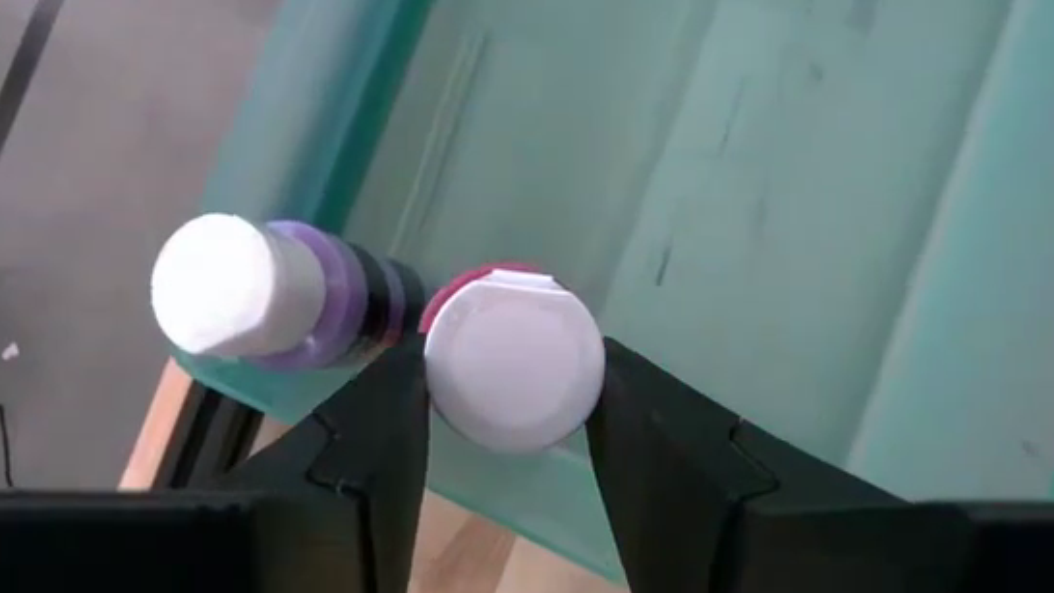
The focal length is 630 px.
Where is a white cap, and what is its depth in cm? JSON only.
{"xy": [238, 282], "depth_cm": 11.0}
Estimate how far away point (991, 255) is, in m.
0.167
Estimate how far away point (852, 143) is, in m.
0.179
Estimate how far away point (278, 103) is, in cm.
16.8
